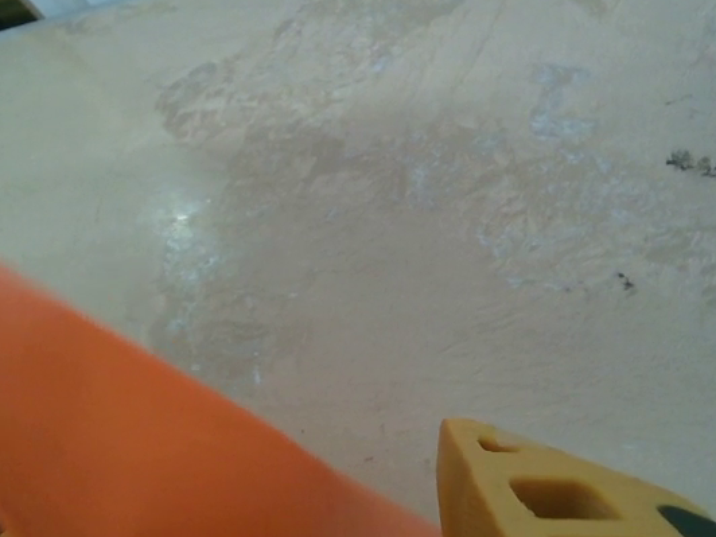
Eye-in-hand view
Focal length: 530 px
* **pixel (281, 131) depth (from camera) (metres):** 0.349
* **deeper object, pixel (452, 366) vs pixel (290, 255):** pixel (290, 255)
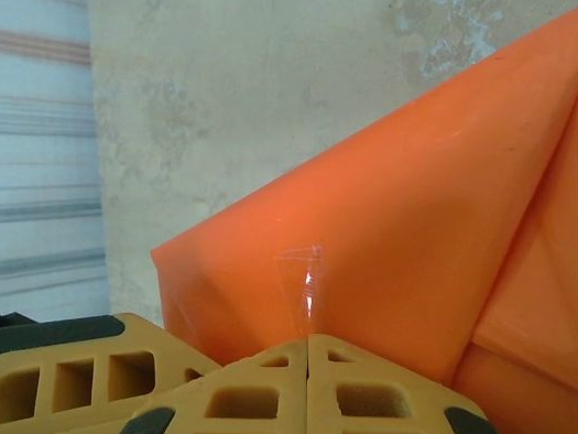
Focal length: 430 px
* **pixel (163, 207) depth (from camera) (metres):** 0.475
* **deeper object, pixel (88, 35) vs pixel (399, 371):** pixel (88, 35)
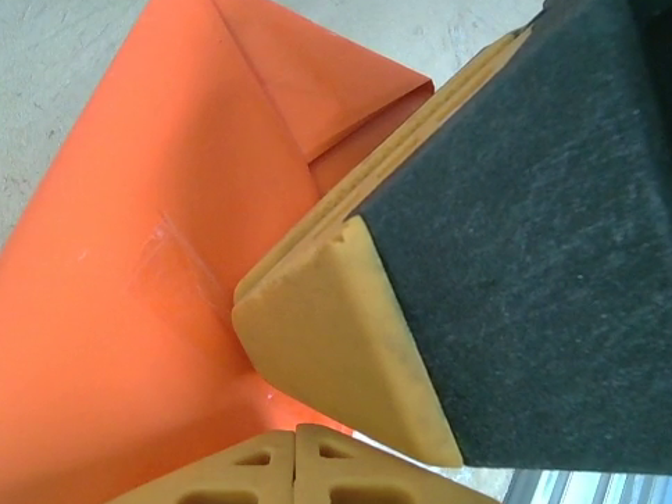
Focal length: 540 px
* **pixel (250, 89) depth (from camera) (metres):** 0.109
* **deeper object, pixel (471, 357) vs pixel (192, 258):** pixel (192, 258)
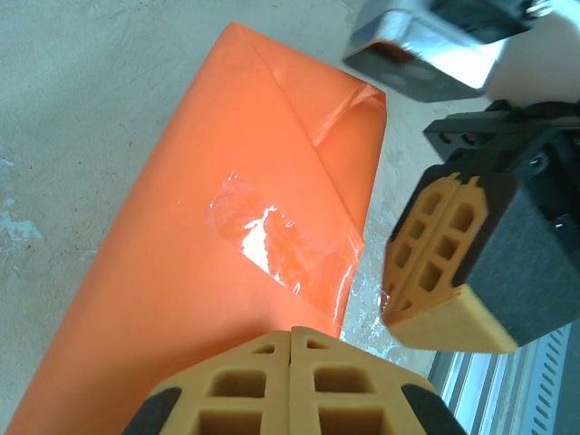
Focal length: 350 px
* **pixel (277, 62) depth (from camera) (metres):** 0.117
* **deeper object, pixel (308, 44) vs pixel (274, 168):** pixel (308, 44)
